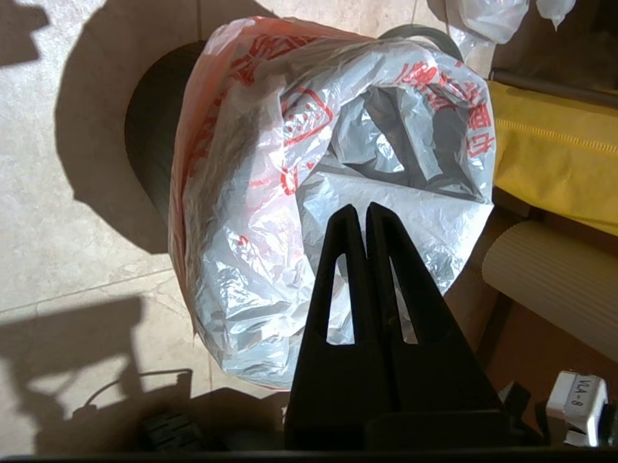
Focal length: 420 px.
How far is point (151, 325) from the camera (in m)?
0.552
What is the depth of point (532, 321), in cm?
109.9
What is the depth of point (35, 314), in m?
0.455
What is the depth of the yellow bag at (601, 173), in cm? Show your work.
Actual size ≈ 15.8 cm
Opposite edges: (590, 225), (616, 110)
Size in pixels = √((616 − 590)² + (225 − 110)²) = 118 px
Distance = focal length × actual size ÷ size in pixels = 420 × 15.8 ÷ 118 = 56.2 cm
